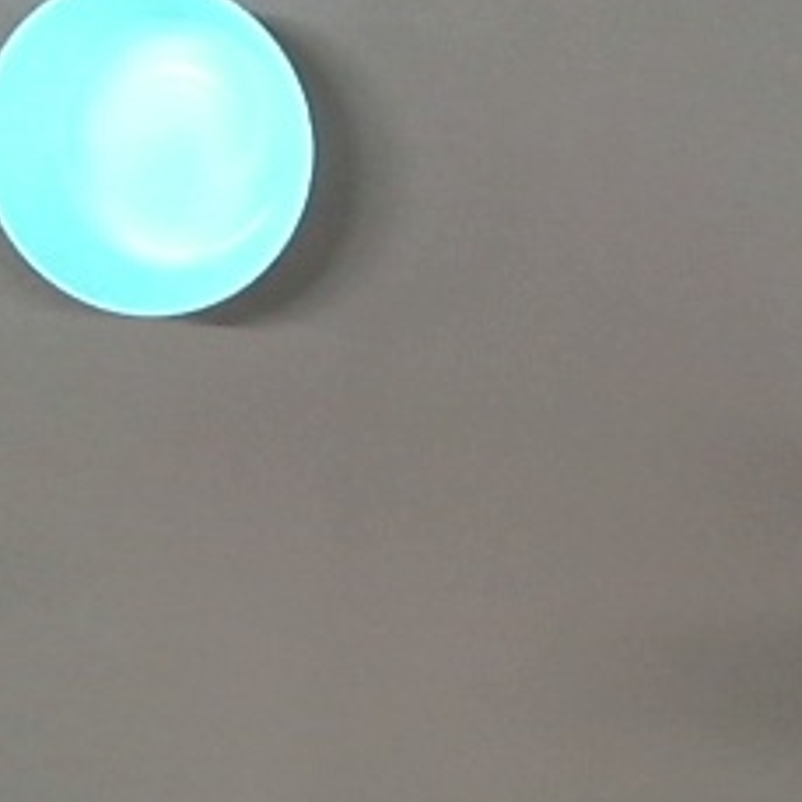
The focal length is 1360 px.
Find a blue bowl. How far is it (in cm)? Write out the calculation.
Location: (148, 138)
Edge pixels: (23, 21), (268, 267)
Apparent size = √((268 - 23)² + (267 - 21)²) = 347 px
Actual size ≈ 12.2 cm
Depth = focal length · actual size / apparent size = 1360 · 12.2 / 347 = 47.8 cm
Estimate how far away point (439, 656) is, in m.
0.557
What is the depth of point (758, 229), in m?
0.513
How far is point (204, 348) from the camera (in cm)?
53.6
